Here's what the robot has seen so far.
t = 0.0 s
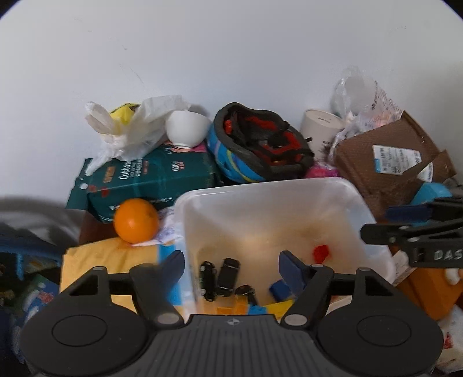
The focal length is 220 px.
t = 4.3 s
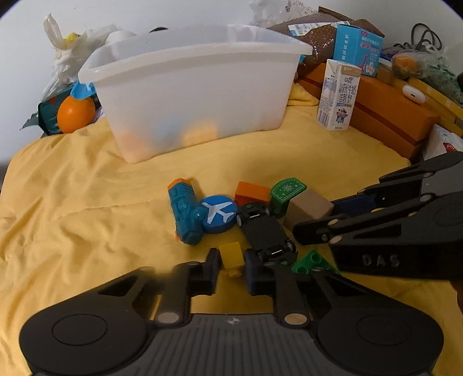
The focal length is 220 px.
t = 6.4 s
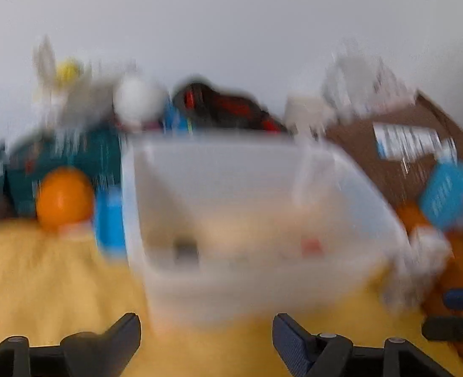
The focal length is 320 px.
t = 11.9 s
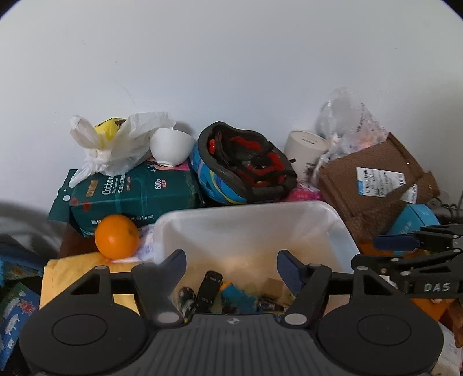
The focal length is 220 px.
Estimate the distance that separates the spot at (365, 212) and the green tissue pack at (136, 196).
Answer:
0.429 meters
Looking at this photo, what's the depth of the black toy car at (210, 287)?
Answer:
0.323 meters
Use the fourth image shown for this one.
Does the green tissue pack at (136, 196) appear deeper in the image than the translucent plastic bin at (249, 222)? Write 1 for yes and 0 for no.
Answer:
1
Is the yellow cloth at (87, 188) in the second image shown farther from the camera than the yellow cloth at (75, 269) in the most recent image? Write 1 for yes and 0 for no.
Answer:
0
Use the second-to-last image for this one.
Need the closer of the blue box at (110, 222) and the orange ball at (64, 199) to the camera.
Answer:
the blue box
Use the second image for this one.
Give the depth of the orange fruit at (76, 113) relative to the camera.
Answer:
0.301 meters
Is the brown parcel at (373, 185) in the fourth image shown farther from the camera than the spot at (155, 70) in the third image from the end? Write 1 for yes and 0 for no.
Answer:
1
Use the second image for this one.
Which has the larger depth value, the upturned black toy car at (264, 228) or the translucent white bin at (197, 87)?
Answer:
the translucent white bin
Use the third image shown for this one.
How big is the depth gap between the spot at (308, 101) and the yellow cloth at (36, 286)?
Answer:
0.378 meters
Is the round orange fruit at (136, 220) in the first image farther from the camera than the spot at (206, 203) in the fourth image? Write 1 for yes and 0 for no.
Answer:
0
